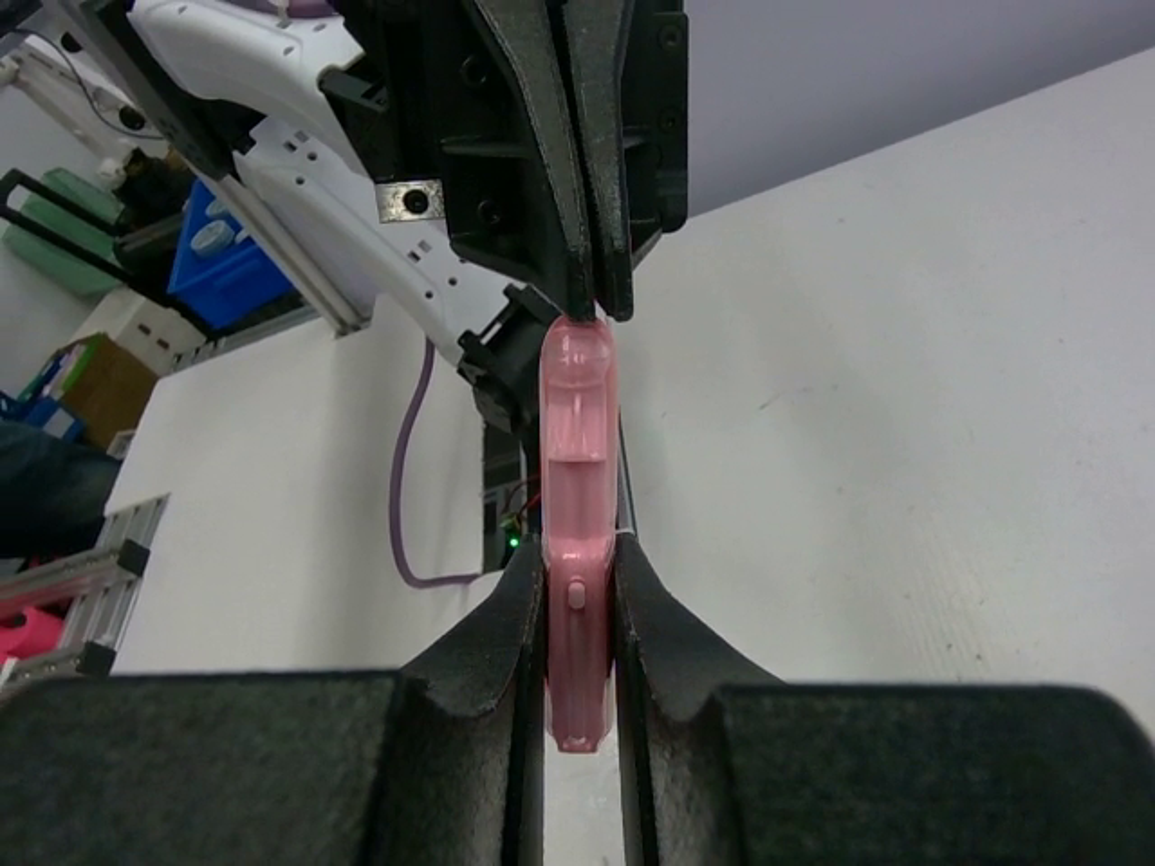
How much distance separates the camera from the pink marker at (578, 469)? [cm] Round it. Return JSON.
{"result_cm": 13}
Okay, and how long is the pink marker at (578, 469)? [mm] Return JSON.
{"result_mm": 78}
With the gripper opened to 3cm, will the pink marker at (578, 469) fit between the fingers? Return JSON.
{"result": true}
